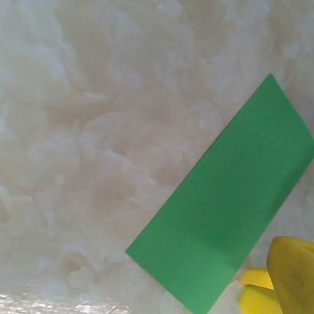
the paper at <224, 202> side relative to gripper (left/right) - Right
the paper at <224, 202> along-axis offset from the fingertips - 12 centimeters
